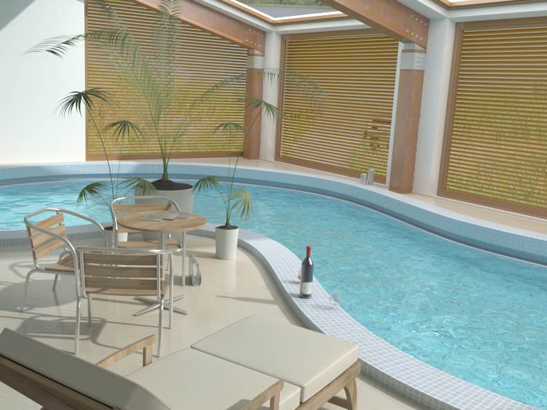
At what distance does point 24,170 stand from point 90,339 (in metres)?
8.21

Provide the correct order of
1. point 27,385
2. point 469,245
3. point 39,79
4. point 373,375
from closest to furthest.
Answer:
1. point 27,385
2. point 373,375
3. point 469,245
4. point 39,79

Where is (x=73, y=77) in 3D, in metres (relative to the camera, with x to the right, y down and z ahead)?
(-4.13, -2.63, 12.57)

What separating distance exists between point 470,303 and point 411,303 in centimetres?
63

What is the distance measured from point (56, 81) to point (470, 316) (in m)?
9.75

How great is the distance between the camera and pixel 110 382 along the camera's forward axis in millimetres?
1903

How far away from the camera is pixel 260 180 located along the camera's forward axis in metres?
12.9

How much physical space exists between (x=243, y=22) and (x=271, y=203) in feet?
17.8

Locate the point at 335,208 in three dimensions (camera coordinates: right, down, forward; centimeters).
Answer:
(109, 6, 1084)

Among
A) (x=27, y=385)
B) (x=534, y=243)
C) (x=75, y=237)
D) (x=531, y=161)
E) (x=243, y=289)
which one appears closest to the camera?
(x=27, y=385)

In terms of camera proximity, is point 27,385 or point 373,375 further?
point 373,375

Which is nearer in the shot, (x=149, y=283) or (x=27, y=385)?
(x=27, y=385)

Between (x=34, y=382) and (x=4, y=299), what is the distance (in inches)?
115

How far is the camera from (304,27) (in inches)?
533

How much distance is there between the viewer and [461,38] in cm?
1056

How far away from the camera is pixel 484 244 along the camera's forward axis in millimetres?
8467

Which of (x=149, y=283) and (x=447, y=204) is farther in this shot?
(x=447, y=204)

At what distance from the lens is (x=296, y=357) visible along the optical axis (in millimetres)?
3097

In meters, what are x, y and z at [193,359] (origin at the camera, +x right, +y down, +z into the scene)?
(-0.40, 0.77, 3.02)

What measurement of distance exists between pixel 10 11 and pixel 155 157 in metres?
4.29

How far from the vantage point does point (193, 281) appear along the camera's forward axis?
5.46m

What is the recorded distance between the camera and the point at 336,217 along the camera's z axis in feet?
32.9

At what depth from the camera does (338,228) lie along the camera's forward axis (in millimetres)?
9231
